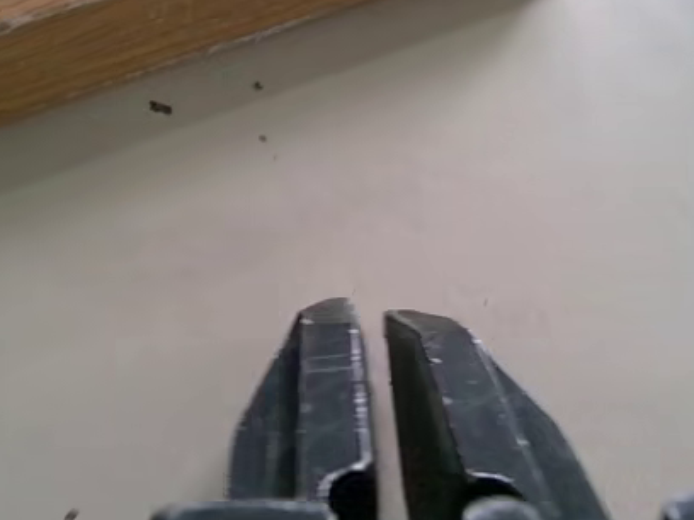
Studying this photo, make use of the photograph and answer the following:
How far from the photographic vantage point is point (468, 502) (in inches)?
2.70

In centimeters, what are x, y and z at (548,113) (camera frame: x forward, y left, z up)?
(15.9, -4.6, 3.4)

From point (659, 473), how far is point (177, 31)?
0.127 metres

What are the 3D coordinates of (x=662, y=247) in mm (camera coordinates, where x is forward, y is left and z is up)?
(146, -68, 3)

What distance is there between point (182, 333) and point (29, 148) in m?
0.053

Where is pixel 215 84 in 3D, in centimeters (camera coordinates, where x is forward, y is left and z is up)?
(15.1, 2.9, 3.9)

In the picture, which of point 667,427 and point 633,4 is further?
point 633,4

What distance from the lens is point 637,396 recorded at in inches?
5.07

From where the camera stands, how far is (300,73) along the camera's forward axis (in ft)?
0.506

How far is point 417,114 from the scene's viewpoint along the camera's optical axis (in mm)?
153

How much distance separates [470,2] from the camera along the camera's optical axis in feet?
0.558

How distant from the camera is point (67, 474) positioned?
0.111 meters

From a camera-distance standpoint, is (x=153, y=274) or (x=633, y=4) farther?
(x=633, y=4)

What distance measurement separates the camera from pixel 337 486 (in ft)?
0.223

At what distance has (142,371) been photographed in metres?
0.120

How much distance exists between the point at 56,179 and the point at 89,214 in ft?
0.038

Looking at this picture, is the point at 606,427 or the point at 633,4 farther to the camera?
the point at 633,4

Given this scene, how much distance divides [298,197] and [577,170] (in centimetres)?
6.3

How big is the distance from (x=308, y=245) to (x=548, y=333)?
5.1 centimetres

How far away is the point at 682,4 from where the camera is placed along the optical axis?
181mm

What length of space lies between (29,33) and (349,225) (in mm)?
69
